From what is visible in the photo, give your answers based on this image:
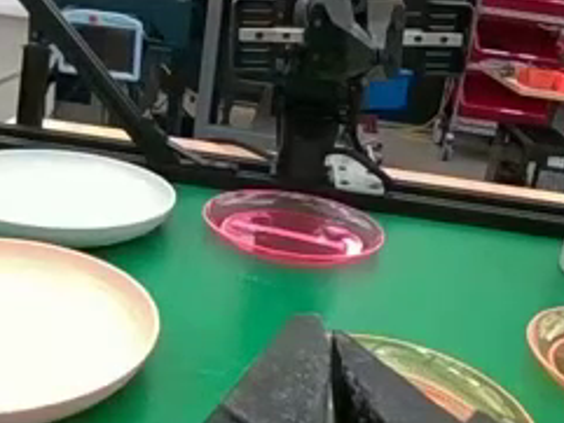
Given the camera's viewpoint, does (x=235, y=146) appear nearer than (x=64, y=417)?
No

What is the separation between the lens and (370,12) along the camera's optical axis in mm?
539

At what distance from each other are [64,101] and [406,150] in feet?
8.755

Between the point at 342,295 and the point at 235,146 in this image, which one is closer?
the point at 342,295

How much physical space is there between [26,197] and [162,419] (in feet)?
1.002

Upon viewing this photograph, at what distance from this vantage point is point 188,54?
8.984 ft

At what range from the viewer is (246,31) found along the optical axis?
57.0cm

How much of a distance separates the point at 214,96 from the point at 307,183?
7.013 feet

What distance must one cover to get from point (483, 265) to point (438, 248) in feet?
0.133

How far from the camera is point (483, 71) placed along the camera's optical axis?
3.395 meters

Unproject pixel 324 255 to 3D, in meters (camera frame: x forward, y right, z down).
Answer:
(0.580, 0.031, 0.033)

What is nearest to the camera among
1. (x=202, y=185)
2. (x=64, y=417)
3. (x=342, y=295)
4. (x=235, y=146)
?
(x=64, y=417)

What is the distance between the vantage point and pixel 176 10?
8.635ft

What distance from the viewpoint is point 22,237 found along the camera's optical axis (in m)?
0.526

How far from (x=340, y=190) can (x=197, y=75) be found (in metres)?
2.117

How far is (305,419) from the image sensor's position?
0.073 m

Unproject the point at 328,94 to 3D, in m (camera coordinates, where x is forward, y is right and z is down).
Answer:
(0.698, 0.041, -0.107)

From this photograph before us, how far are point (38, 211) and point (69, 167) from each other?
0.082 meters

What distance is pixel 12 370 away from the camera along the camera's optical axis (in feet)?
1.269

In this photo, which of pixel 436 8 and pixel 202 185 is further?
pixel 202 185

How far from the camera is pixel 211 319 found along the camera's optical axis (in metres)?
0.484

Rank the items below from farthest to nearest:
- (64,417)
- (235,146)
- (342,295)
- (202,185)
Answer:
(235,146) → (202,185) → (342,295) → (64,417)

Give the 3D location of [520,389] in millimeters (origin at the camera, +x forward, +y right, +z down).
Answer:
(461, 141, 106)
